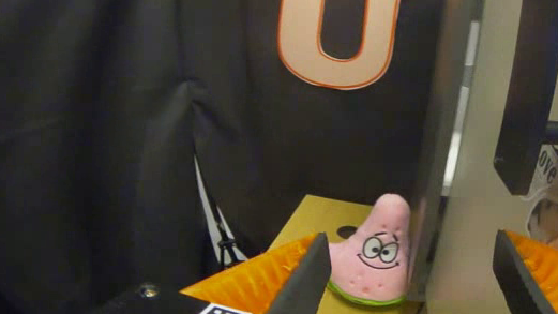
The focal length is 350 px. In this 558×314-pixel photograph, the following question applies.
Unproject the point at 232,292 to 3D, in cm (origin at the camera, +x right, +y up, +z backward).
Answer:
(-2.0, -5.2, -11.0)

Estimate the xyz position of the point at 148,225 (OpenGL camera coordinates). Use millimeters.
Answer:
(-349, -212, -829)

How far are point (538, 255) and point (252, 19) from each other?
83.3 centimetres

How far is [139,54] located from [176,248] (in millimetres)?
556

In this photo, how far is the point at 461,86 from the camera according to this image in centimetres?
28.7

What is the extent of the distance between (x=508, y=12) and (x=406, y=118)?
0.58 m

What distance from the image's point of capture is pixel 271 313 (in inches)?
3.80

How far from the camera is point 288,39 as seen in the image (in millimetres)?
770

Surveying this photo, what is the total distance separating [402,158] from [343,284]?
0.43m

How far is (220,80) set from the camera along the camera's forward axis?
0.86 meters

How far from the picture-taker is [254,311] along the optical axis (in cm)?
9.9

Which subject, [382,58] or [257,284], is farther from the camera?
[382,58]

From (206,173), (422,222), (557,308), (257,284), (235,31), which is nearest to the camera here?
(557,308)

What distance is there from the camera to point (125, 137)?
2.430 feet

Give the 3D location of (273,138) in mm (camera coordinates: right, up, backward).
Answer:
(-14, 53, -911)

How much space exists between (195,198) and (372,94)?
1.899 feet

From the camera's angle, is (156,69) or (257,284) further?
(156,69)

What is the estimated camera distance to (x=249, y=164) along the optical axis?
3.200 feet

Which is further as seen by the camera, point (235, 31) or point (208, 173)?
point (208, 173)

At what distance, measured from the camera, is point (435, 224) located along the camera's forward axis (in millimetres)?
368

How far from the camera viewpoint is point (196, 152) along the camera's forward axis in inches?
36.22

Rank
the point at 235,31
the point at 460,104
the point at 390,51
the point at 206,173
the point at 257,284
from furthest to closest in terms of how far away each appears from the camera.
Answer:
the point at 206,173 → the point at 235,31 → the point at 390,51 → the point at 460,104 → the point at 257,284

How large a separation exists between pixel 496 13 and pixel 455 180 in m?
0.20
